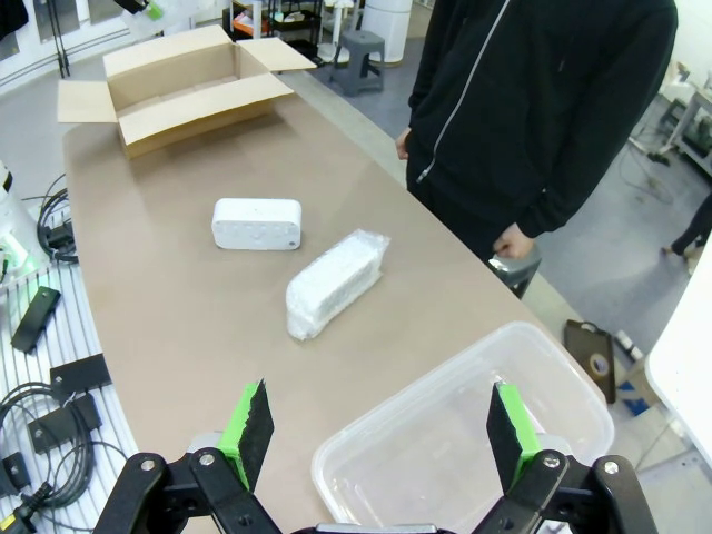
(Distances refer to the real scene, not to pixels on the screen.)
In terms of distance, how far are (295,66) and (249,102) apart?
0.694ft

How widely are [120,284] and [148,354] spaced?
14.0 cm

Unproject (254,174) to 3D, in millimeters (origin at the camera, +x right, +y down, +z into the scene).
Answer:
(-196, -194, 744)

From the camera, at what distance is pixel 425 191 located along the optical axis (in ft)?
2.90

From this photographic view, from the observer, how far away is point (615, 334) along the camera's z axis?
5.706 feet

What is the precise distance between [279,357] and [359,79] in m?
2.62

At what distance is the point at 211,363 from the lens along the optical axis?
1.666 ft

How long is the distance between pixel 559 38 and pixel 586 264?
1842 millimetres

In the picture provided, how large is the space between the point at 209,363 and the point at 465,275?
1.379ft

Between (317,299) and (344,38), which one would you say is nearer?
(317,299)

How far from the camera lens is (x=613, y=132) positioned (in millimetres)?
565

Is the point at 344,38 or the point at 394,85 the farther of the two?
the point at 394,85

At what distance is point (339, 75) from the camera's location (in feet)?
9.02

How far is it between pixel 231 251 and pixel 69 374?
15.12 inches

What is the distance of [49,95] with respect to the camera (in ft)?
8.11

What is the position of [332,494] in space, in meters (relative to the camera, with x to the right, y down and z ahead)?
(-0.023, 0.211, 0.349)

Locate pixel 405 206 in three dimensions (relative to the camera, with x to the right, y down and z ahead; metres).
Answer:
(0.091, -0.127, 0.735)

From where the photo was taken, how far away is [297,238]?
0.61 m

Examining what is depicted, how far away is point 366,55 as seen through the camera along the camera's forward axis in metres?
2.54

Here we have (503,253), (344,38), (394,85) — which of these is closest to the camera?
(503,253)

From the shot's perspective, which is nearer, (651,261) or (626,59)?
(626,59)

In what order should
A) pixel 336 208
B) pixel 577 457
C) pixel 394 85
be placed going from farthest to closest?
pixel 394 85
pixel 336 208
pixel 577 457

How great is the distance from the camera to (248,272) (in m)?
0.60
